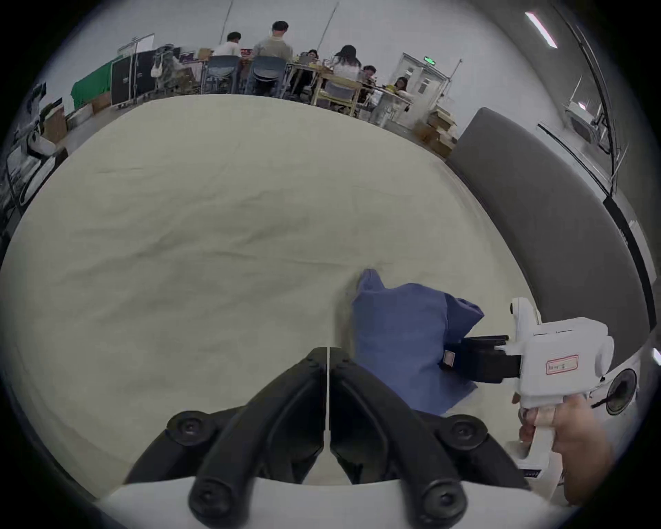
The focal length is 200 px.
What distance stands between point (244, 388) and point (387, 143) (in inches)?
38.40

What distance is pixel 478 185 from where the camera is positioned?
825 mm

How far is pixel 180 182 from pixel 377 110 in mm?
3743

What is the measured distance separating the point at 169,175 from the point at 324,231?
0.33m

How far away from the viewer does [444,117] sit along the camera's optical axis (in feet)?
12.86

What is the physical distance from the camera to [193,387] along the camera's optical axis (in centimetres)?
13.6

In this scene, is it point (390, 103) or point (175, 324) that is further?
point (390, 103)

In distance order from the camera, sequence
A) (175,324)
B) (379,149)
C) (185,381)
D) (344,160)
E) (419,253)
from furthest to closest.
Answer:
(379,149), (344,160), (419,253), (175,324), (185,381)

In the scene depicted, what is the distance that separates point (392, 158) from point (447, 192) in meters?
0.26

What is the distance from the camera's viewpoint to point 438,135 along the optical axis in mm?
3842

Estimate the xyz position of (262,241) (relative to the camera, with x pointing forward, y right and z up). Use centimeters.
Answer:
(25.7, -9.4, 3.3)

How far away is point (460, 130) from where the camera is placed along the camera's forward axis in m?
4.58

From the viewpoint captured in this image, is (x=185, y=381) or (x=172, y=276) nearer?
(x=185, y=381)

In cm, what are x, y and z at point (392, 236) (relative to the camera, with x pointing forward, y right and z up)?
(35.8, 11.7, 5.5)

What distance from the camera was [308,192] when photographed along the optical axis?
348mm

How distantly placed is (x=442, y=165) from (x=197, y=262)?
1252 millimetres

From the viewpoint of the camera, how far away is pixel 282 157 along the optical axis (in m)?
0.40

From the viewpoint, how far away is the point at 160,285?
0.17m

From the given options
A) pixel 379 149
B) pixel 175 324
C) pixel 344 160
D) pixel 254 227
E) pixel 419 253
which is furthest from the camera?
pixel 379 149

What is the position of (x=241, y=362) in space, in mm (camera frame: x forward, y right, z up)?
(169, -90, -98)

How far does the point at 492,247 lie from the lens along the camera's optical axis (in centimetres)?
54.8

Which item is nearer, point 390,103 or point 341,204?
point 341,204

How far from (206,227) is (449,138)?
600.7 centimetres
